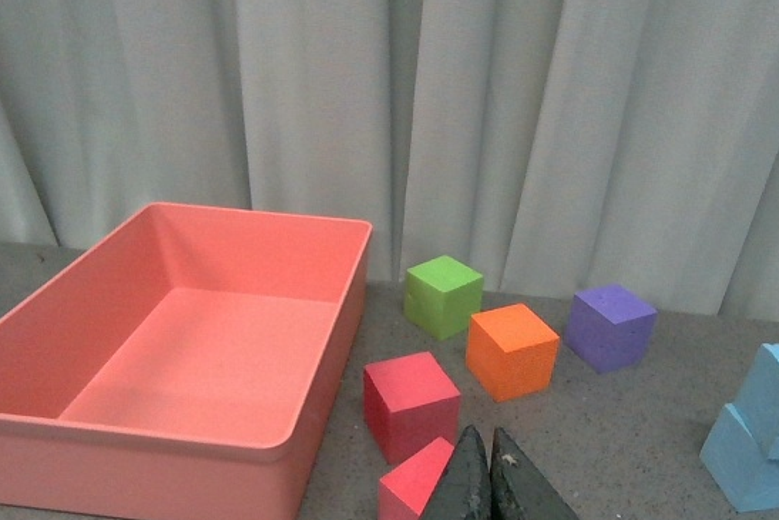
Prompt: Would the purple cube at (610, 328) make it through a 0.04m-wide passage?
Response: No.

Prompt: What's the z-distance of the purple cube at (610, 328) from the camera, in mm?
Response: About 545mm.

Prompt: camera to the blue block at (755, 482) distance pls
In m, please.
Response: About 0.419m.

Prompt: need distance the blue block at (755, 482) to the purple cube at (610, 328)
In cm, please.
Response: About 18.6cm.

